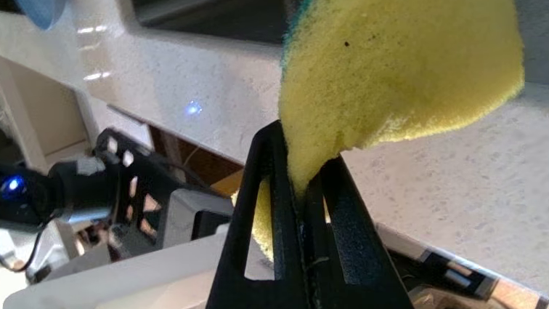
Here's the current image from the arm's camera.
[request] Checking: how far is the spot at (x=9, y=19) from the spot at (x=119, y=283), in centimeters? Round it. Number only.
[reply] 65
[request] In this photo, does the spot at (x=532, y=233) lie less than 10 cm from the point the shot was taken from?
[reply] no
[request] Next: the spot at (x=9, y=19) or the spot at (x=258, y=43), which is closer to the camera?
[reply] spot at (x=258, y=43)
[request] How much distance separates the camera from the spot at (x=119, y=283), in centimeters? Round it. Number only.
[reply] 37
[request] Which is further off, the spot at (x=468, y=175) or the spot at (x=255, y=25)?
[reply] spot at (x=255, y=25)
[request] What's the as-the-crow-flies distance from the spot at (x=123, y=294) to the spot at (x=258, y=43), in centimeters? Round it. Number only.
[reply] 22
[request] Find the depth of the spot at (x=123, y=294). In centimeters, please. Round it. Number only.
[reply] 36
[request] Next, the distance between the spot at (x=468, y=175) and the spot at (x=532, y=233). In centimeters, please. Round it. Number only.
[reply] 4
